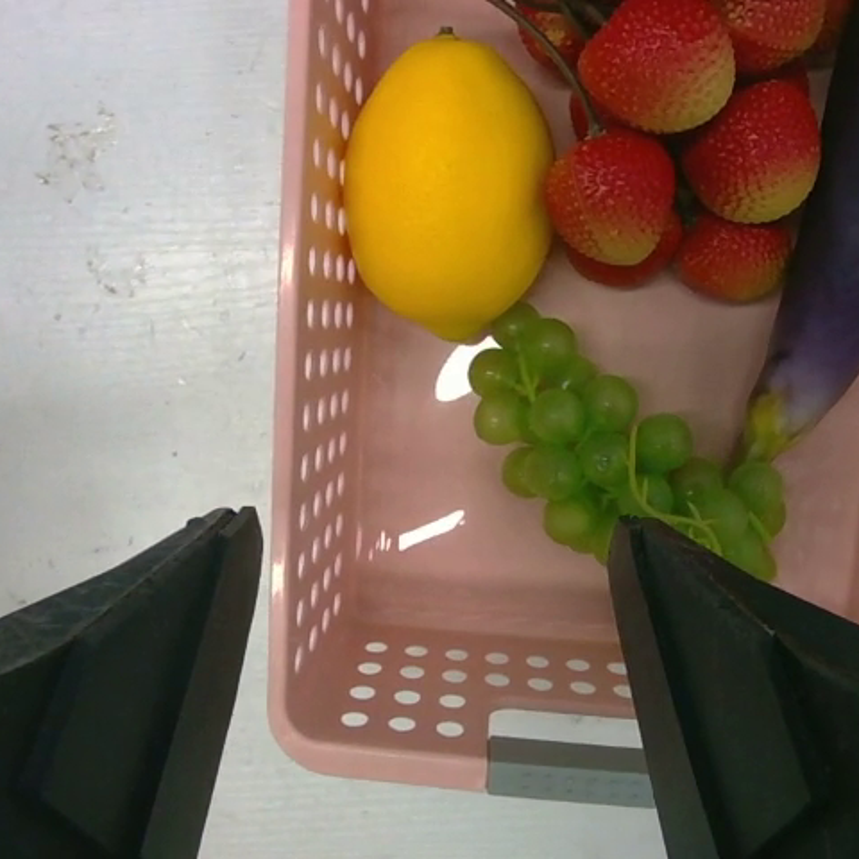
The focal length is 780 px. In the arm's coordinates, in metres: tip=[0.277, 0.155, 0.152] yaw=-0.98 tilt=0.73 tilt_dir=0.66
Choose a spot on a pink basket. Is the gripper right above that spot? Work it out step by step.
Pink basket: at (439, 618)
Going straight down, the gripper lands at: (461, 422)
Offset right in the picture: about -0.009 m
Offset up in the picture: about -0.077 m
Picture right, in the arm's axes = (cos(yaw), sin(yaw)) = (cos(-0.98), sin(-0.98)) = (0.557, -0.830)
Picture up, in the arm's axes = (-sin(yaw), cos(yaw)) = (0.830, 0.557)
Move = offset right * picture right + offset up * picture up = -0.009 * (0.557, -0.830) + (-0.077) * (0.830, 0.557) = (-0.069, -0.035) m
New position = tip + move = (0.277, 0.155) + (-0.069, -0.035) = (0.208, 0.120) m
Distance to move = sqrt((-0.069)^2 + (-0.035)^2) = 0.077 m
Lined up (within 0.02 m)? 0.077 >= 0.02, so no
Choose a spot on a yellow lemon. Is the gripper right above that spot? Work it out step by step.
Yellow lemon: at (450, 144)
Going straight down, the gripper lands at: (461, 422)
Offset right in the picture: about -0.001 m
Offset up in the picture: about 0.088 m
Picture right, in the arm's axes = (cos(yaw), sin(yaw)) = (cos(-0.98), sin(-0.98)) = (0.557, -0.830)
Picture up, in the arm's axes = (-sin(yaw), cos(yaw)) = (0.830, 0.557)
Move = offset right * picture right + offset up * picture up = -0.001 * (0.557, -0.830) + 0.088 * (0.830, 0.557) = (0.072, 0.050) m
New position = tip + move = (0.277, 0.155) + (0.072, 0.050) = (0.349, 0.205) m
Distance to move = sqrt(0.072^2 + 0.050^2) = 0.088 m
Lined up (within 0.02 m)? 0.088 >= 0.02, so no
